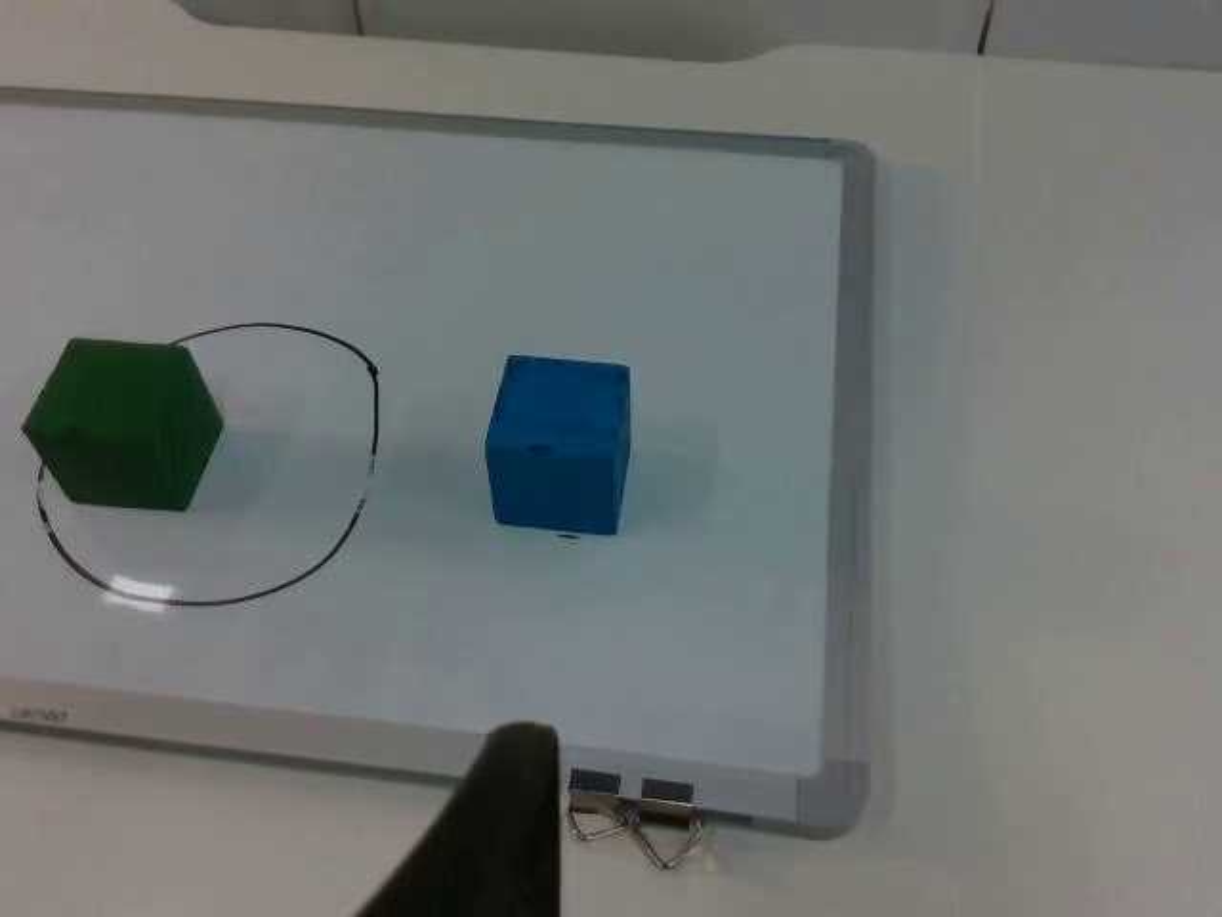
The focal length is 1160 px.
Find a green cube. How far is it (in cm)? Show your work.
Location: (125, 421)
Endpoints: (117, 504), (129, 342)
Apparent span = √((129 - 117)² + (504 - 342)²) = 162 px
True span ≈ 6.5 cm
Distance = focal length · true span / apparent span = 1160 · 6.5 / 162 = 46.5 cm
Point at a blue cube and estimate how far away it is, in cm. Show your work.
Location: (558, 444)
Endpoints: (550, 528), (565, 360)
Apparent span = √((565 - 550)² + (528 - 360)²) = 169 px
True span ≈ 6.7 cm
Distance = focal length · true span / apparent span = 1160 · 6.7 / 169 = 46.0 cm
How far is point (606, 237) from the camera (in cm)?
58.4
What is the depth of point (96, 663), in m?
0.436
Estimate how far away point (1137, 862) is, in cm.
38.1
